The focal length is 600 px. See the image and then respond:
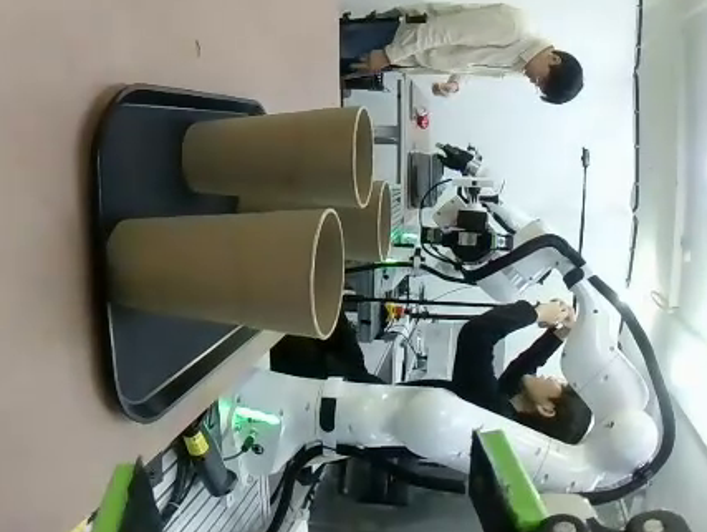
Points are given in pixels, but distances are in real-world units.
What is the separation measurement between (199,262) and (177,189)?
14.6 centimetres

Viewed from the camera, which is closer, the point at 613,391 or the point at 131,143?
the point at 131,143

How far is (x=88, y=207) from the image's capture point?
0.378 meters

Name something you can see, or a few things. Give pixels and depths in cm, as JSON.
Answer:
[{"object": "cups", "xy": [229, 269], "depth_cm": 36.9}]

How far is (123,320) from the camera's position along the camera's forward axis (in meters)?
0.418

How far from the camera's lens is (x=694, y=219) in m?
3.285

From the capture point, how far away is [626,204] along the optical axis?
333.6cm

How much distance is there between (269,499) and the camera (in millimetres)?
1150

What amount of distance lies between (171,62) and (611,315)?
0.821 meters

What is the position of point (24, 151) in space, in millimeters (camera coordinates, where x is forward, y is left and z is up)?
(309, 191, 65)

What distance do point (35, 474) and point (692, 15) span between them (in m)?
4.308

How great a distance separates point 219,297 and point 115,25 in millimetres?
211

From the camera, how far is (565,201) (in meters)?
3.332

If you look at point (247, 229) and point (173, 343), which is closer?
point (247, 229)

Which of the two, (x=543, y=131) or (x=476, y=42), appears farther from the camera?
(x=543, y=131)

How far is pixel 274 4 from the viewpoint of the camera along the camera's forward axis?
72.5 centimetres

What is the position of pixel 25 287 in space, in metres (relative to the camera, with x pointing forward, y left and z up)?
(0.319, 0.193, -0.015)

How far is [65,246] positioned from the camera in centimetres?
35.7
